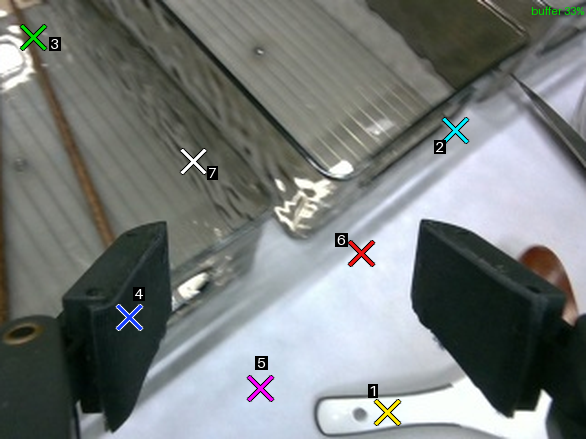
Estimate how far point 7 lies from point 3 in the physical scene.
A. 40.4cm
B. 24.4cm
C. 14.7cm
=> C
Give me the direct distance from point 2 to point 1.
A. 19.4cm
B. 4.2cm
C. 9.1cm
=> A
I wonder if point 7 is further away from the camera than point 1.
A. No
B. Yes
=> B
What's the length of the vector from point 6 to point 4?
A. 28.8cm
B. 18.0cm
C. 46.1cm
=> B
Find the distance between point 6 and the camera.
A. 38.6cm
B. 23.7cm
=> B
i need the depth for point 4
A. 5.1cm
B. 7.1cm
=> B
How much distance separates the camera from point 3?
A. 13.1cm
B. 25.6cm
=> B
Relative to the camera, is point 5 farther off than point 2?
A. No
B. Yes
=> A
